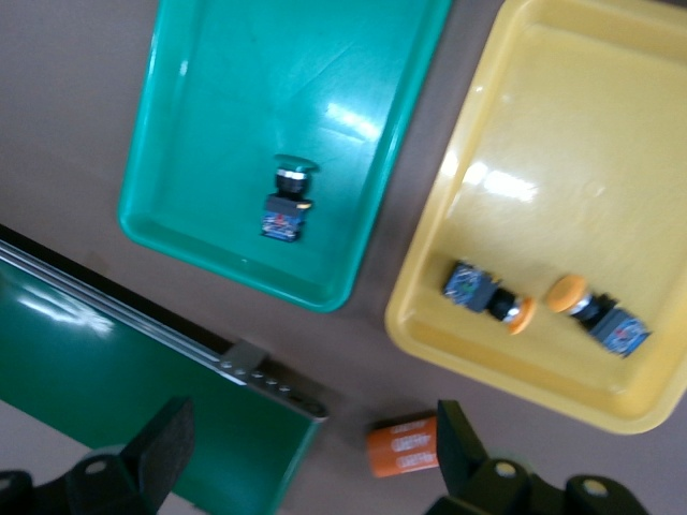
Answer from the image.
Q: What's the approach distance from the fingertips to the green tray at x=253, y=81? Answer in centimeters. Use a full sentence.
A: Only counting the approach direction, the green tray at x=253, y=81 is forward of the fingertip plane by 25.9 cm.
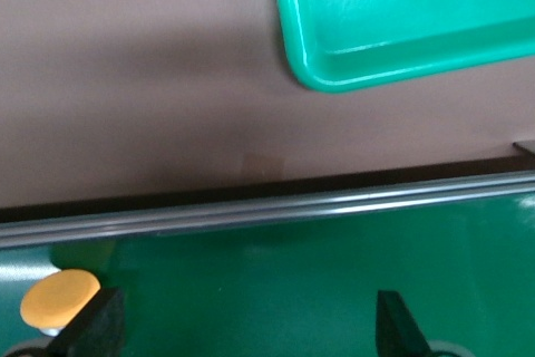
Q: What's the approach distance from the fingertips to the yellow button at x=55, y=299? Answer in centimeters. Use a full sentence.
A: Only counting the approach direction, the yellow button at x=55, y=299 is forward of the fingertip plane by 6.3 cm.
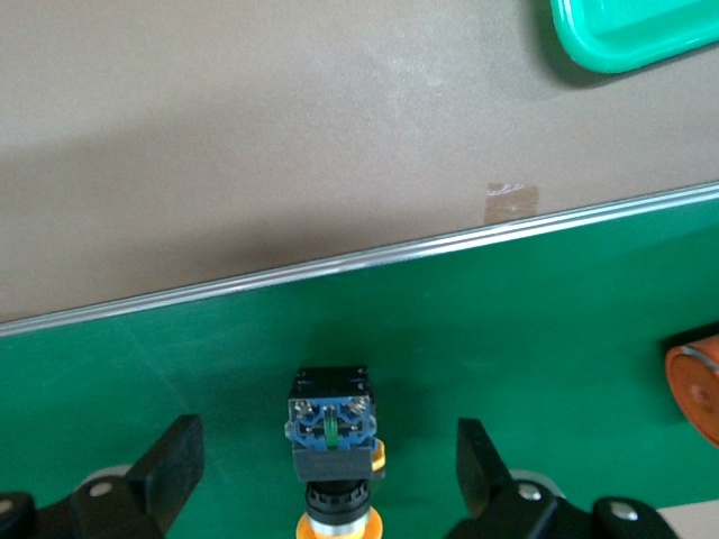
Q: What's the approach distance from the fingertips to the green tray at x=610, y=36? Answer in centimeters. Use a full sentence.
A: Only counting the approach direction, the green tray at x=610, y=36 is forward of the fingertip plane by 6.9 cm.
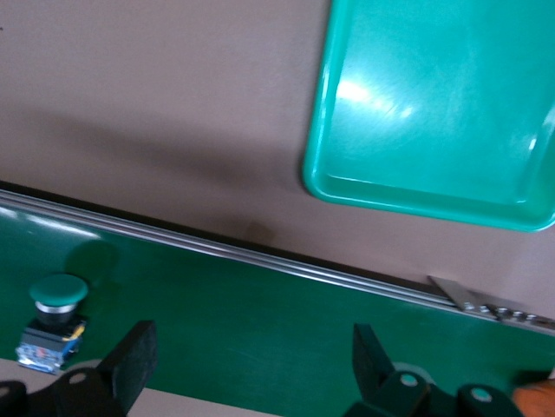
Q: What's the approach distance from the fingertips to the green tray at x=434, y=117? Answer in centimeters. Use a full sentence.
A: Only counting the approach direction, the green tray at x=434, y=117 is forward of the fingertip plane by 16.7 cm.
